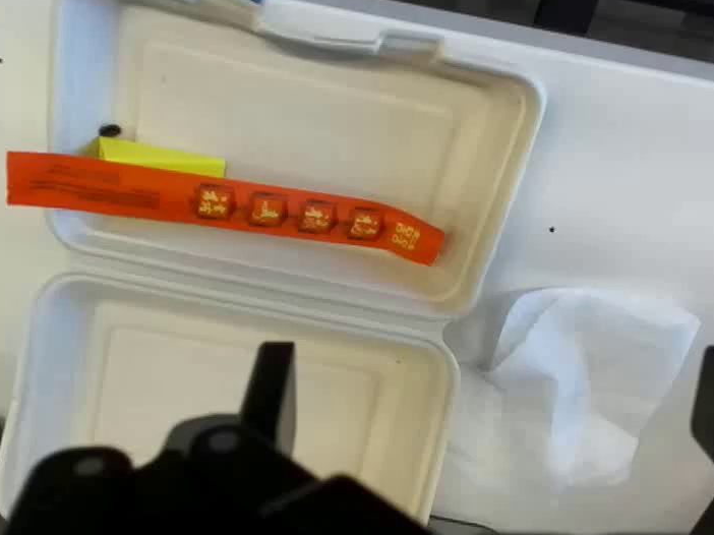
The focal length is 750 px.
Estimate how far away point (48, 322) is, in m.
0.41
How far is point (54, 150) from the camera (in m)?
0.35
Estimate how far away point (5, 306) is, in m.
0.47
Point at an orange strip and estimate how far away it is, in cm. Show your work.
Position in the image: (55, 180)
Endpoints: (8, 175), (443, 238)
Span in the image = √((443 − 8)² + (238 − 175)²) = 440 px
Real span ≈ 21.8 cm
Distance = focal length × real span / span in the image = 750 × 21.8 / 440 = 37.2 cm
